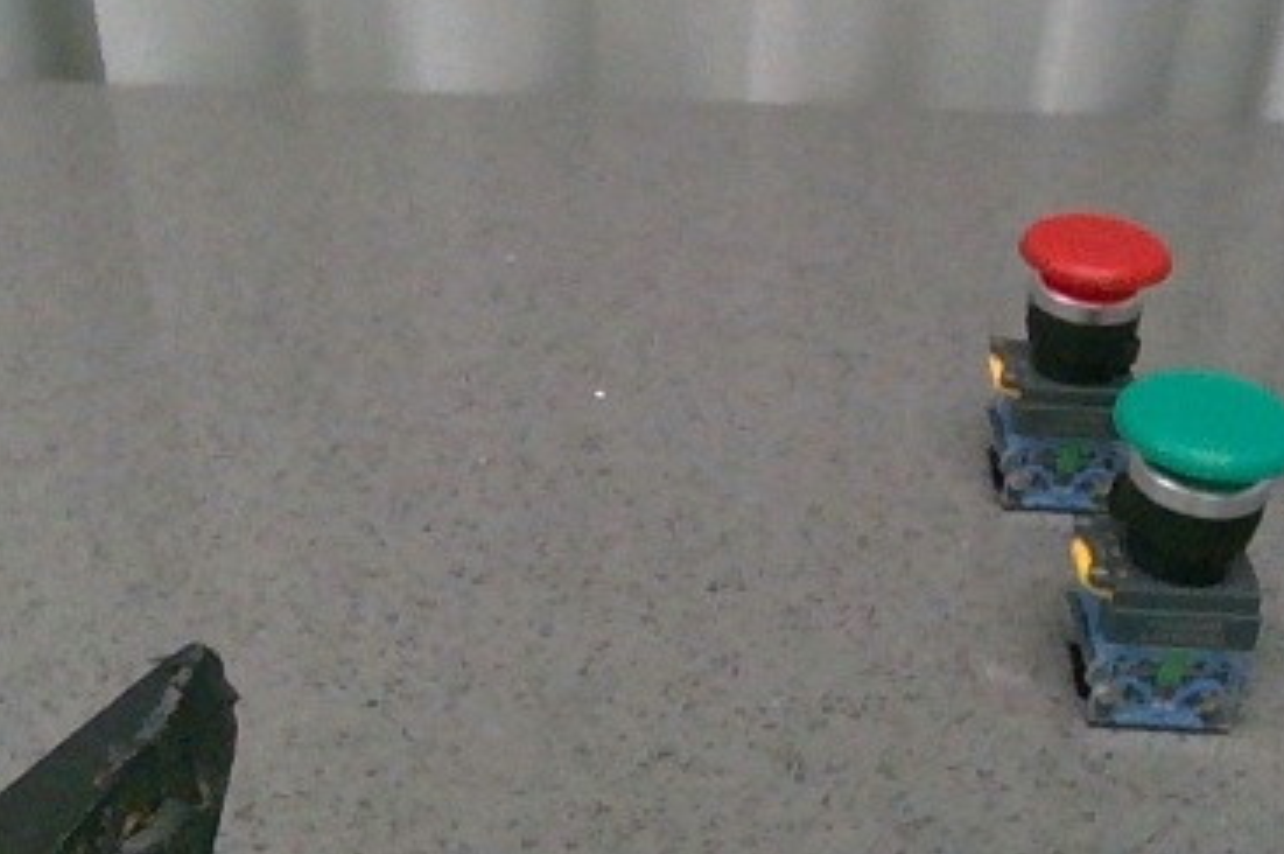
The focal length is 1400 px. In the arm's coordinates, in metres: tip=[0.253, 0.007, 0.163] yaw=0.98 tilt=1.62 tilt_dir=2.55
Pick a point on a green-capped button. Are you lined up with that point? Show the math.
Green-capped button: at (1201, 425)
Going straight down, the gripper lands: below the image
Offset right in the image ≈ 0.097 m
Offset up in the image ≈ 0.154 m
Image right, in the arm's axes = (cos(yaw), sin(yaw)) = (cos(0.98), sin(0.98)) = (0.557, 0.830)
Image up, in the arm's axes = (-sin(yaw), cos(yaw)) = (-0.830, 0.557)
Move = offset right × image right + offset up × image up = 0.097 × (0.557, 0.830) + 0.154 × (-0.830, 0.557) = (-0.074, 0.166) m
New position = tip + move = (0.253, 0.007) + (-0.074, 0.166) = (0.179, 0.173) m
Distance to move = √((-0.074)² + 0.166²) = 0.182 m
Lined up (within 0.02 m)? 0.182 ≥ 0.02, so no
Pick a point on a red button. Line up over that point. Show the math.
Red button: at (1093, 257)
Going straight down, the gripper lands: below the image
Offset right in the image ≈ 0.100 m
Offset up in the image ≈ 0.243 m
Image right, in the arm's axes = (cos(yaw), sin(yaw)) = (cos(0.98), sin(0.98)) = (0.557, 0.830)
Image up, in the arm's axes = (-sin(yaw), cos(yaw)) = (-0.830, 0.557)
Move = offset right × image right + offset up × image up = 0.100 × (0.557, 0.830) + 0.243 × (-0.830, 0.557) = (-0.146, 0.218) m
New position = tip + move = (0.253, 0.007) + (-0.146, 0.218) = (0.107, 0.225) m
Distance to move = √((-0.146)² + 0.218²) = 0.262 m
Lined up before moving (within 0.02 m)? 0.262 ≥ 0.02, so no
